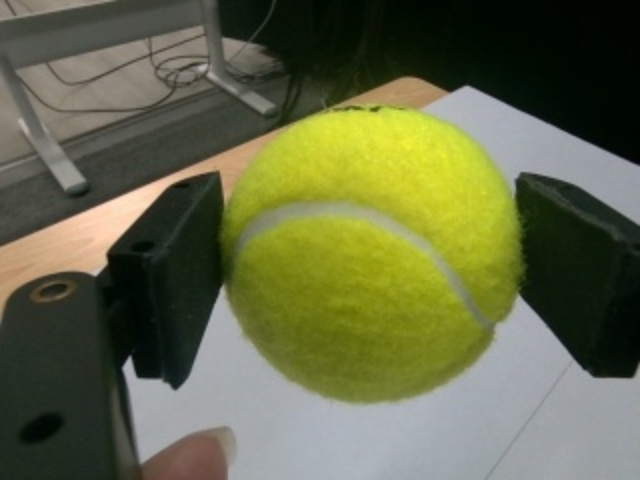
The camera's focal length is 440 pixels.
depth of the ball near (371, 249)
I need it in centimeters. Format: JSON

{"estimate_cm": 6.5}

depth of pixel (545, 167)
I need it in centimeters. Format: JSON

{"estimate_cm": 47.8}

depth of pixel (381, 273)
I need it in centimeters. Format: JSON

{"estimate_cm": 6.6}

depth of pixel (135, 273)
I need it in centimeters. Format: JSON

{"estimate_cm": 7.3}

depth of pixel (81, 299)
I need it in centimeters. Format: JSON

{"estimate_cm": 7.1}

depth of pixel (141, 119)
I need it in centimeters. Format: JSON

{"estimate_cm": 180.1}

